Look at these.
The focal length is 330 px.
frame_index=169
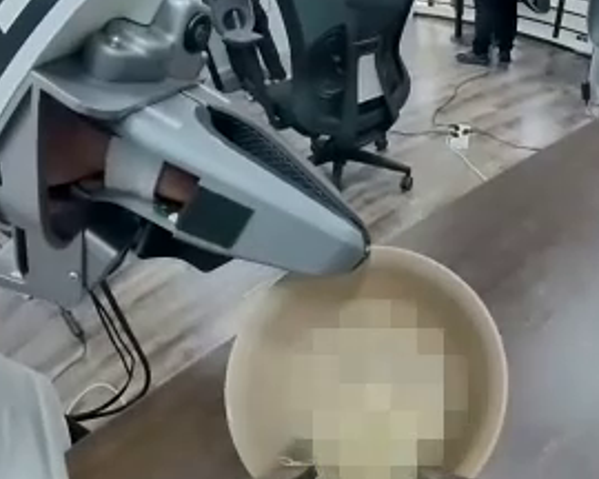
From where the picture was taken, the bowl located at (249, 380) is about 13.9 centimetres away.
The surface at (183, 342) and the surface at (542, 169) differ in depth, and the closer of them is the surface at (542, 169).
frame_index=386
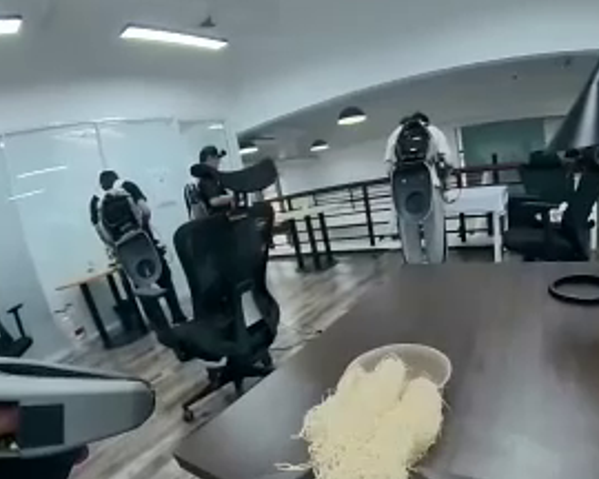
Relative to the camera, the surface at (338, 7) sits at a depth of 369.5 centimetres.
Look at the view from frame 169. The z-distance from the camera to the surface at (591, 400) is 12.3 centimetres.
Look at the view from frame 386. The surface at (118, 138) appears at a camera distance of 383.4 centimetres.
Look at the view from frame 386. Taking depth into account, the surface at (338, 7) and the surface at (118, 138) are 289.0 centimetres apart.
